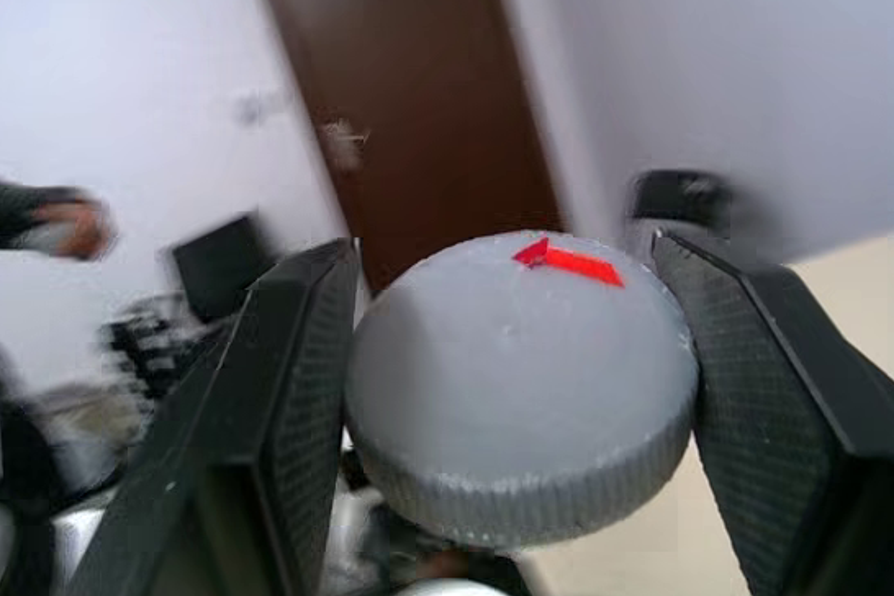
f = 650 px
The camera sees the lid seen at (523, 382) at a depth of 8.1cm.
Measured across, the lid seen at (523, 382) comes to 4.5cm.
